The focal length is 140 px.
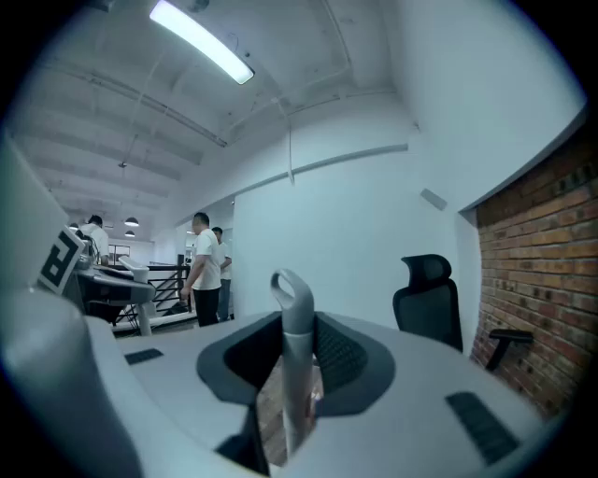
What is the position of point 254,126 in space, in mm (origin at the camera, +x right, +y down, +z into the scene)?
(-779, -1955, 1965)

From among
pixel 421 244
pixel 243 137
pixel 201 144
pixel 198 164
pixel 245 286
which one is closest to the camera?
pixel 421 244

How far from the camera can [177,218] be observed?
3.093m

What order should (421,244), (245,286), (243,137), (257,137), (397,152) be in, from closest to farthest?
1. (421,244)
2. (397,152)
3. (245,286)
4. (257,137)
5. (243,137)

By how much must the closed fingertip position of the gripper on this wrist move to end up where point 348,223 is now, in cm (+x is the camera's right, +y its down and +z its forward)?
(43.3, -20.5, 110.9)

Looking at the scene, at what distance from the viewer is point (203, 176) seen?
101.80 inches

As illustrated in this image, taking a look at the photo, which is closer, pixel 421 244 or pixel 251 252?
pixel 421 244

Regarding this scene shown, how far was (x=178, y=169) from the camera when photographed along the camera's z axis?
3086mm

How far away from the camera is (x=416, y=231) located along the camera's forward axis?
3.116 ft

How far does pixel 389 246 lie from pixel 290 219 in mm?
986

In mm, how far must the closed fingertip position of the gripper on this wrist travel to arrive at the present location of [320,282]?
1226

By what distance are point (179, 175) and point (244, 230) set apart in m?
3.833

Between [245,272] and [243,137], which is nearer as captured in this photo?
[245,272]

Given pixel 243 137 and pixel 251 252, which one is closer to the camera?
pixel 251 252

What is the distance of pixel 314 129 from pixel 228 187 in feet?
4.998

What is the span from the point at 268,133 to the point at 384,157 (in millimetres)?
1656

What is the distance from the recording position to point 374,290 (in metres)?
1.052

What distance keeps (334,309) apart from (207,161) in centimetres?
368.7

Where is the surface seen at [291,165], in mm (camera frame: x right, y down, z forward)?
(-105, -861, 1505)

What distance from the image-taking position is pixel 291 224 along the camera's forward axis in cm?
148.3

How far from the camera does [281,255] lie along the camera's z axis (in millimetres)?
1496

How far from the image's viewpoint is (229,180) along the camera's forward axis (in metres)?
2.045

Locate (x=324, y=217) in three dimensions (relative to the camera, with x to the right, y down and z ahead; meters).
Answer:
(0.233, -0.225, 1.321)

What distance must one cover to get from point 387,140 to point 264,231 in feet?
5.310

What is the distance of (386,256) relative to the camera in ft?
3.421

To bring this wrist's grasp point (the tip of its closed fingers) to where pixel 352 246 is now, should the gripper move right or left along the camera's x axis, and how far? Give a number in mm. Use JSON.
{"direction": "right", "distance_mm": 461}

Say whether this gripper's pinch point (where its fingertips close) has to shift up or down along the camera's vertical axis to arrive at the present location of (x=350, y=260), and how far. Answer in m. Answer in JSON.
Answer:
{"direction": "down", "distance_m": 0.114}
